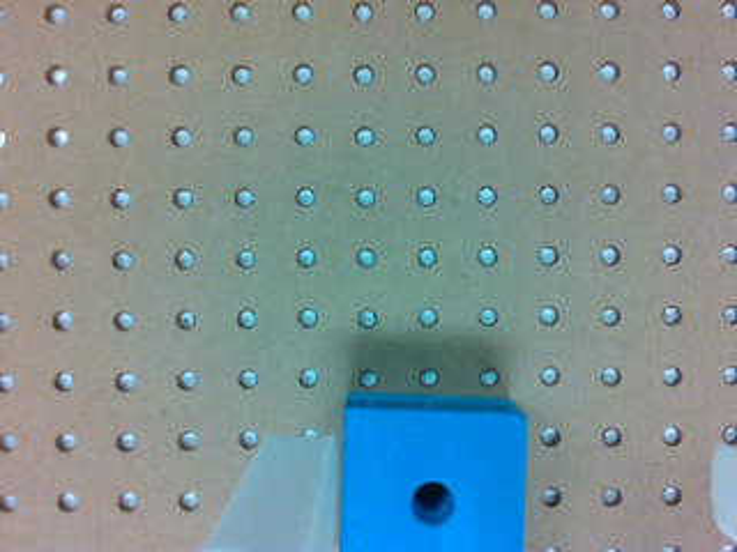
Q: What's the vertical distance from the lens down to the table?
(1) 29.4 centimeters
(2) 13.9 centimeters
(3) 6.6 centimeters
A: 1
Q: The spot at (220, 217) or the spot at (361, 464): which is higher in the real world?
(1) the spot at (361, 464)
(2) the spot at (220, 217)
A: 1
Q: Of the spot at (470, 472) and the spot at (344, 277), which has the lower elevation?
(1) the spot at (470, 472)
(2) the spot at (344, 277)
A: 2
